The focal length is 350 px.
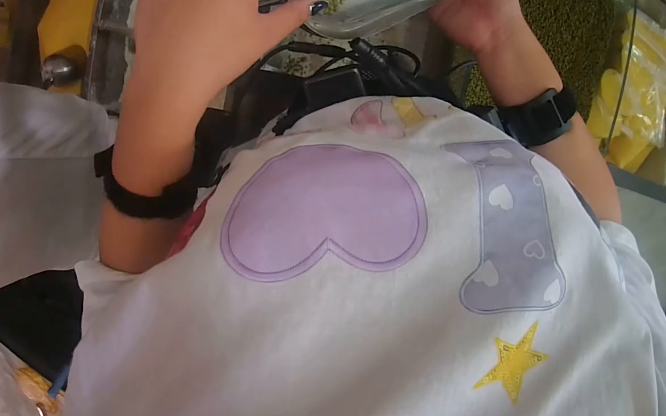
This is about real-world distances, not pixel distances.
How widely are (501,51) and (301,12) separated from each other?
156 mm

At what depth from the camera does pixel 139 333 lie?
128 millimetres

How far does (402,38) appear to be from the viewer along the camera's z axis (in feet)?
1.90

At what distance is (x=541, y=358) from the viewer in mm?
119

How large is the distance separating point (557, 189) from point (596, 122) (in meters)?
0.52

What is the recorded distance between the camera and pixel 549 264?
0.404 feet

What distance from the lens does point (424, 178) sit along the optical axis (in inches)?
5.66

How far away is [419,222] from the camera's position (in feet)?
0.45

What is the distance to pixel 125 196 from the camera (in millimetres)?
209

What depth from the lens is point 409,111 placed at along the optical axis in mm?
229

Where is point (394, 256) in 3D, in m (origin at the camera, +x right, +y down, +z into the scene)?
(0.024, 0.019, 0.134)

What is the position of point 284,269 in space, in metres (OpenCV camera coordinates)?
(-0.018, 0.024, 0.132)

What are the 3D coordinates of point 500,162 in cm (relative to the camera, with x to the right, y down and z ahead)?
(7.7, -1.9, 14.8)

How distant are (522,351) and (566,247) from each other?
0.05 m

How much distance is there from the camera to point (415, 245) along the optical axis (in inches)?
5.33

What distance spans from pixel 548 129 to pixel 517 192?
128mm
